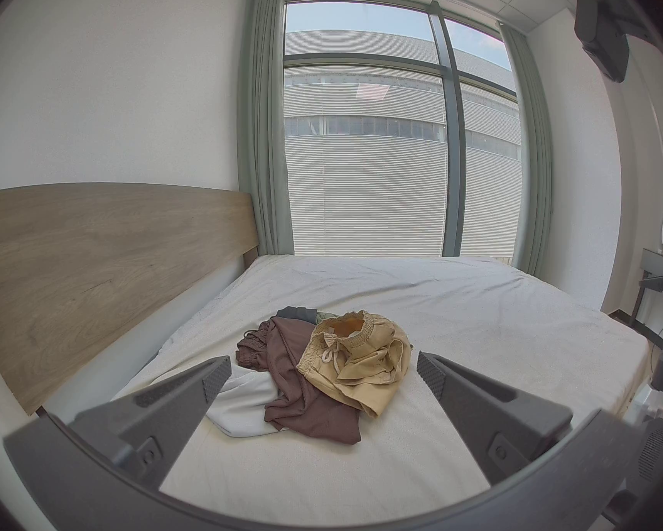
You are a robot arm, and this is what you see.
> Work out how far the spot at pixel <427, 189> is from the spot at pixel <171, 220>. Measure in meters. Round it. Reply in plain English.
I get 1.7 m.
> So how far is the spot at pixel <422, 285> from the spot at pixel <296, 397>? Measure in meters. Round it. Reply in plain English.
It's about 0.8 m.
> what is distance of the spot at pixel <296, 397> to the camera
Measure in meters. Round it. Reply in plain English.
The depth is 0.3 m.
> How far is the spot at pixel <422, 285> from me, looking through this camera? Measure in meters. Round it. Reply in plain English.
1.0 m.
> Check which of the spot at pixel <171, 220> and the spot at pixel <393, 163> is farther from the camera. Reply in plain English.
Probably the spot at pixel <393, 163>.
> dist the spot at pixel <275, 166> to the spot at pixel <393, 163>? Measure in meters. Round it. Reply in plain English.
Close to 0.9 m.
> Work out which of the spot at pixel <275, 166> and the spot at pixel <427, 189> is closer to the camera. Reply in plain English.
Looks like the spot at pixel <275, 166>.
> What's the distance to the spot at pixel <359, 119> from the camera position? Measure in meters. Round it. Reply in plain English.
It's 1.3 m away.
